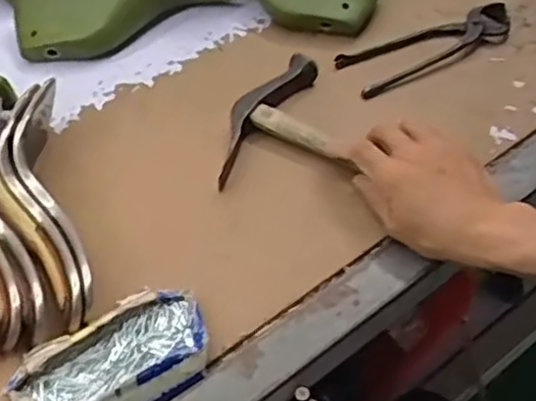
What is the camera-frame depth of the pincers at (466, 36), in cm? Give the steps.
Opposite edges: (335, 68), (507, 9)
True span parallel to the image plane ≈ 17.0 cm
Apparent span = √((507 − 335)² + (68 − 9)²) = 182 px
Focal length ≈ 720 px
Depth = focal length × true span / apparent span = 720 × 17.0 / 182 = 67.3 cm
